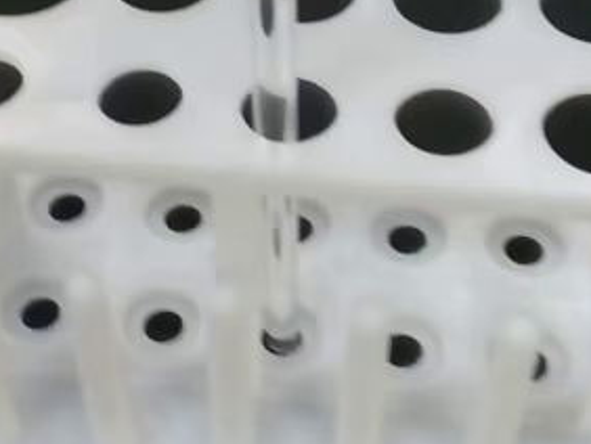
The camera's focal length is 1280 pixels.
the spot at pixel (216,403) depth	10.5in.
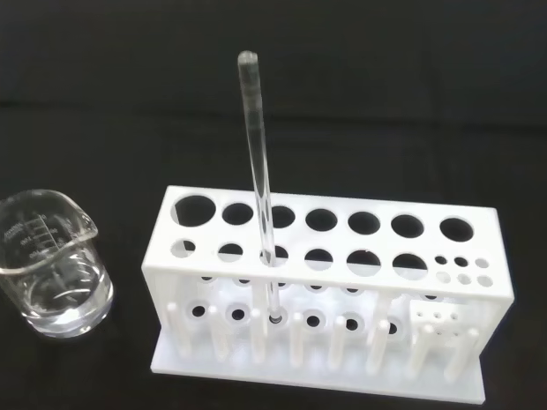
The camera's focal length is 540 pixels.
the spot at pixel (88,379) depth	15.1in.
